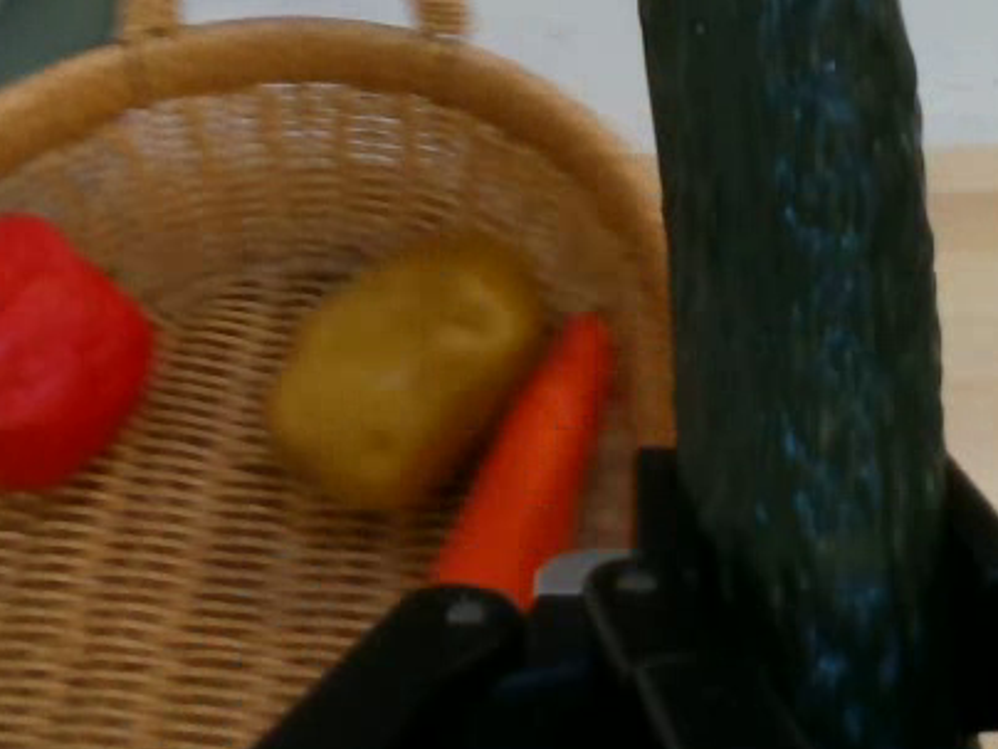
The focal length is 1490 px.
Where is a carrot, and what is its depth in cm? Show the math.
Position in the image: (527, 465)
Edges: (495, 439), (584, 481)
Apparent span = √((584 - 495)² + (481 - 439)²) = 98 px
True span ≈ 2.6 cm
Depth = focal length × true span / apparent span = 1490 × 2.6 / 98 = 39.5 cm
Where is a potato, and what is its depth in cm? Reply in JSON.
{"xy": [401, 367], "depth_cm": 39.5}
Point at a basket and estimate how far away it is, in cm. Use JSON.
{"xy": [97, 495], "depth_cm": 44.2}
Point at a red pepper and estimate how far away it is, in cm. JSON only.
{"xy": [3, 349], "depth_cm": 39.9}
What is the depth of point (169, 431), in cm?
45.3
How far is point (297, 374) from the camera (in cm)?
40.0
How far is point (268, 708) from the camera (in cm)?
40.4
